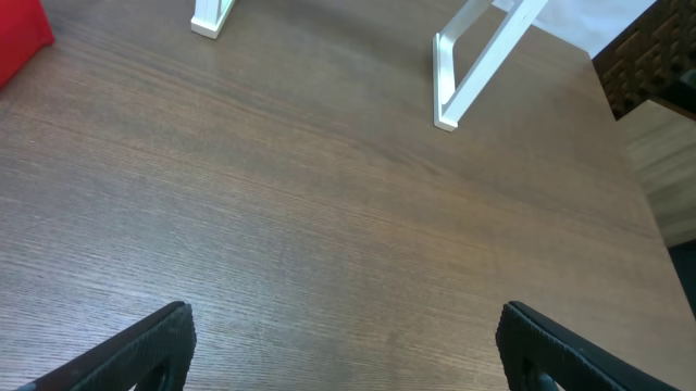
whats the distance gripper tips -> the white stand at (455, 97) 36.1 centimetres
